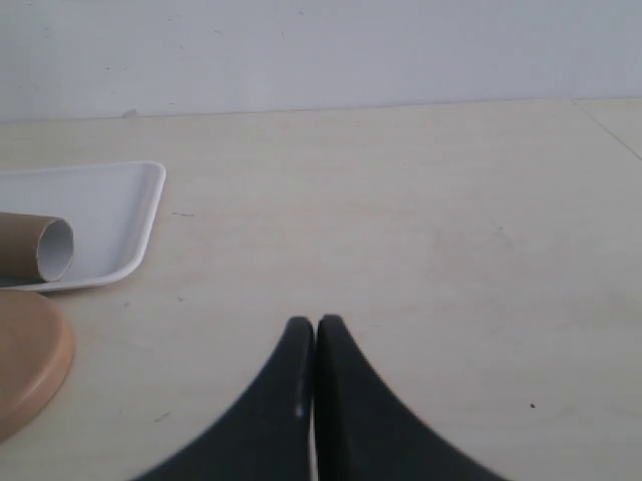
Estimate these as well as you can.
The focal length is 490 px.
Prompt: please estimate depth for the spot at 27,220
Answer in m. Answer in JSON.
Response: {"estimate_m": 0.395}

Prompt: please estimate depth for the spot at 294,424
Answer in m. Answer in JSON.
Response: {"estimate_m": 0.073}

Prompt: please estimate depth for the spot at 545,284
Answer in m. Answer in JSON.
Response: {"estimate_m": 0.388}

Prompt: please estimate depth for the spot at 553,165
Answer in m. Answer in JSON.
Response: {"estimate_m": 0.544}

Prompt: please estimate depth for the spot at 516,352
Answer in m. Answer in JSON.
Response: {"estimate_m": 0.335}

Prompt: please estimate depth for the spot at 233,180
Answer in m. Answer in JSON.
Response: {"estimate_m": 0.541}

